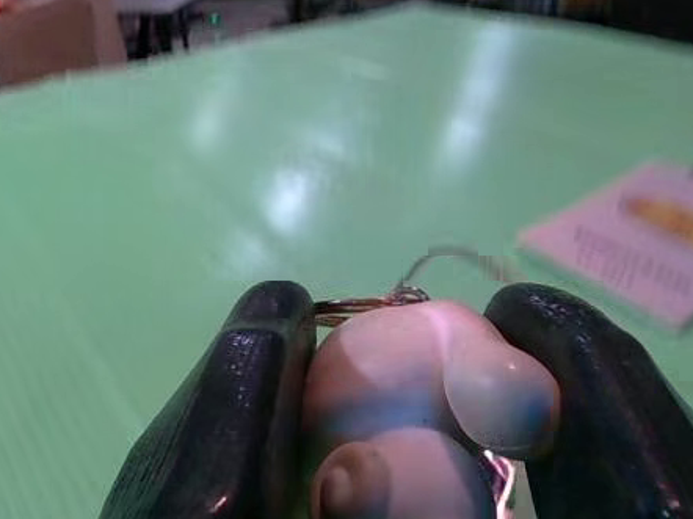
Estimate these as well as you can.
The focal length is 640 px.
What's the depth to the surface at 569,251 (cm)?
The camera is 20.0 cm from the surface at 569,251.
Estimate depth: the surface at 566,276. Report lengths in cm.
It's 19.0 cm away.
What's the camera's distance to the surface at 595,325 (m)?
About 0.076 m.
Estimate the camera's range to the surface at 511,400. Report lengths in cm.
The surface at 511,400 sits about 7.1 cm away.
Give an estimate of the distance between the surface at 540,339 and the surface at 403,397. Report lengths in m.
I'd say 0.018 m.
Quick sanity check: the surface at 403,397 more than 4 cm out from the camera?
yes
